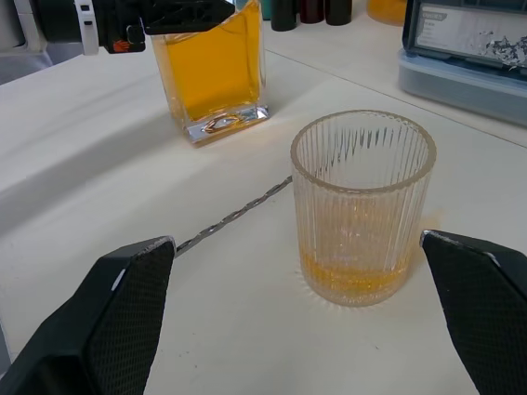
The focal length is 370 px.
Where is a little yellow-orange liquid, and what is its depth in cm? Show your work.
Pixel: (209, 69)
Edge pixels: (162, 79), (259, 49)
Size in pixels = √((259 − 162)² + (79 − 49)²) = 102 px
Physical size ≈ 8.9 cm
Distance from the camera = focal length × physical size ÷ size in pixels = 370 × 8.9 ÷ 102 = 32.3 cm
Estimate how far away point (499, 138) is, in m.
0.314
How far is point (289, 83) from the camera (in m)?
0.420
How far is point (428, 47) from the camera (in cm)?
35.7
